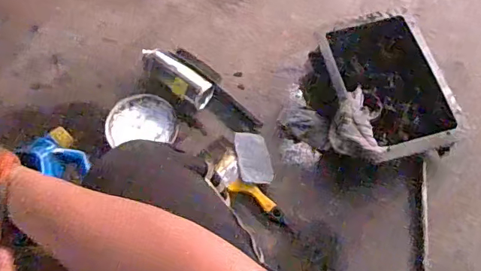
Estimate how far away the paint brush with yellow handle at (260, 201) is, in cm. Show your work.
Edge pixels: (227, 185), (286, 224)
True size ≈ 14.5 cm
Size in the image = sqrt((286 - 227)^2 + (224 - 185)^2) = 71 px
Focal length ≈ 460 px
Distance from the camera = focal length * true size / size in the image = 460 * 14.5 / 71 = 93.9 cm
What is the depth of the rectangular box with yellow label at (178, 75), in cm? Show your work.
Edge pixels: (142, 50), (210, 100)
True size ≈ 18.9 cm
Size in the image = sqrt((210 - 142)^2 + (100 - 50)^2) = 84 px
Distance from the camera = focal length * true size / size in the image = 460 * 18.9 / 84 = 103.5 cm
